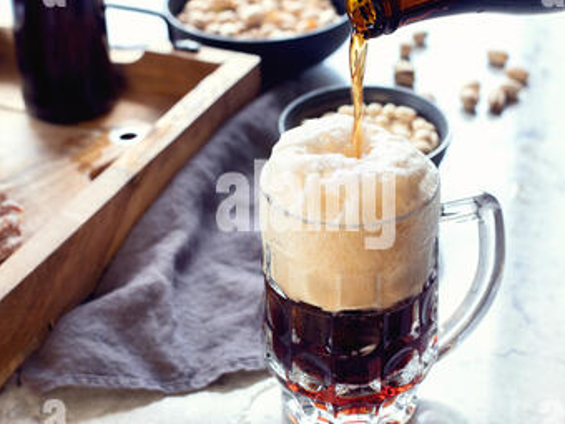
Operator: Could you estimate how far the glass beer mug is from the camera (inches)? Number only.
Robot: 27.8
Operator: is the black bowl of nuts at (378, 112) closer than 70 inches to the camera
(yes/no)
Robot: Yes.
Operator: How much distance separates the camera from the glass rim (inches)? Number only.
Robot: 26.8
Operator: What depth would a depth sensor at the camera report for the surface at (491, 57) (inches)? Number only.
Robot: 44.1
